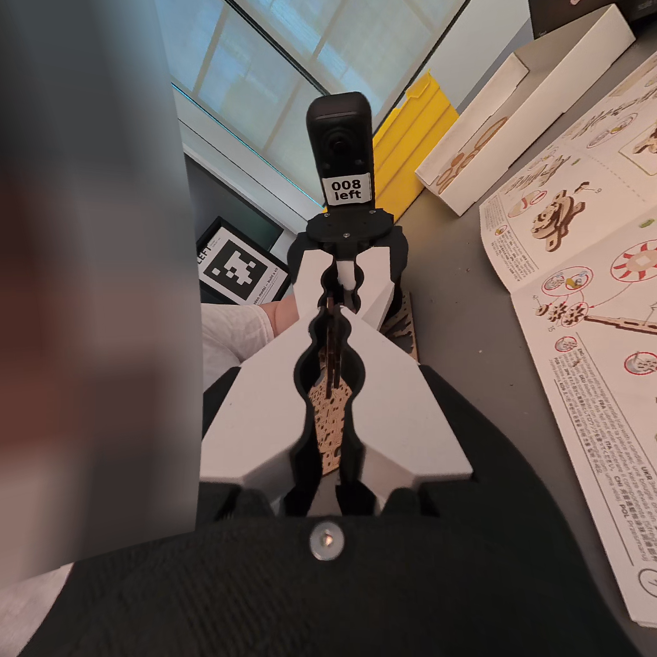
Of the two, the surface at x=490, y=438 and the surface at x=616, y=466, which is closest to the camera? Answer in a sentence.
Weighing the surface at x=490, y=438 against the surface at x=616, y=466 for camera distance, the nearer is the surface at x=490, y=438.

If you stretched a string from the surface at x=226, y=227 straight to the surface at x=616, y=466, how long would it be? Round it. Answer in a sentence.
Measured in 3D, the distance from the surface at x=226, y=227 to the surface at x=616, y=466 is 1.06 metres.

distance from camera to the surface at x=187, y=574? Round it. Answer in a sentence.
The z-distance from the camera to the surface at x=187, y=574 is 0.05 metres.

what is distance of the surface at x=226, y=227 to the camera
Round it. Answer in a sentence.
The distance between the camera and the surface at x=226, y=227 comes out to 0.99 metres.

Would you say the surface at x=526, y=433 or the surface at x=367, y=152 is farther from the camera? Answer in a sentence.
For the surface at x=526, y=433 versus the surface at x=367, y=152, the deeper object is the surface at x=367, y=152.

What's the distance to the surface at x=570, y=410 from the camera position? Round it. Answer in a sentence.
The distance between the lens and the surface at x=570, y=410 is 0.12 metres.

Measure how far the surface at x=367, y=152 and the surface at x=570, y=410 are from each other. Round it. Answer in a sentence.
The straight-line distance between the surface at x=367, y=152 and the surface at x=570, y=410 is 0.21 metres.

